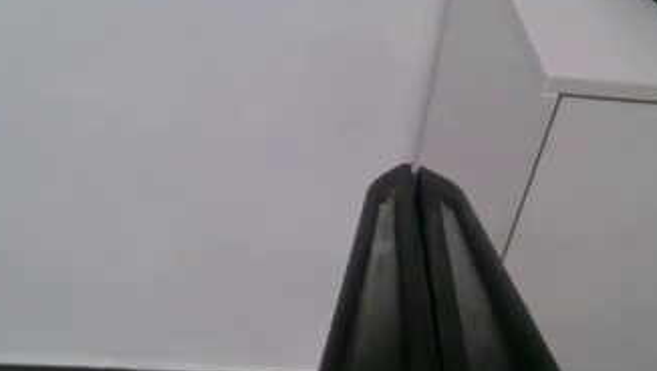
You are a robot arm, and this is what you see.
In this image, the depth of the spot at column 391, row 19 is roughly 26.2in.
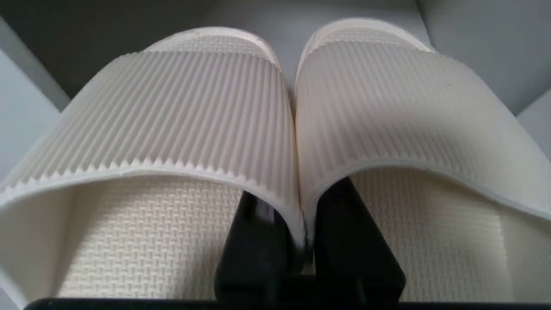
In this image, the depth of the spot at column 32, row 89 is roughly 6.2in.
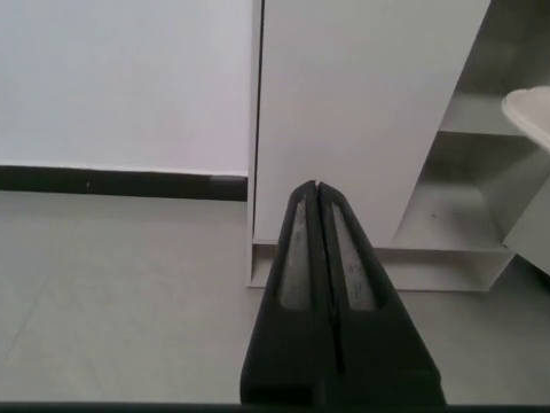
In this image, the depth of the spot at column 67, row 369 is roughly 26.0in.
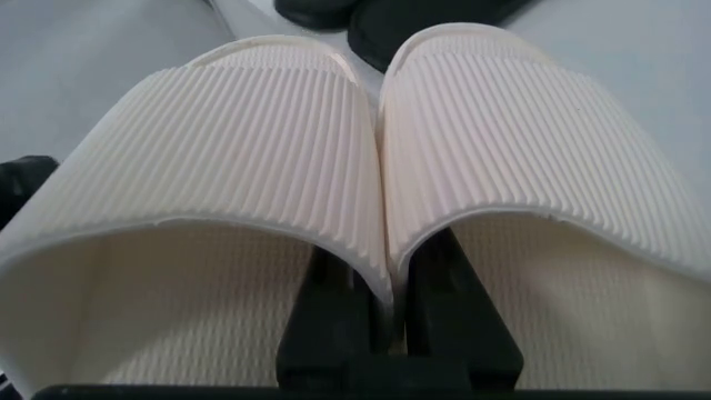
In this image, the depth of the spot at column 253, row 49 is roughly 7.0in.
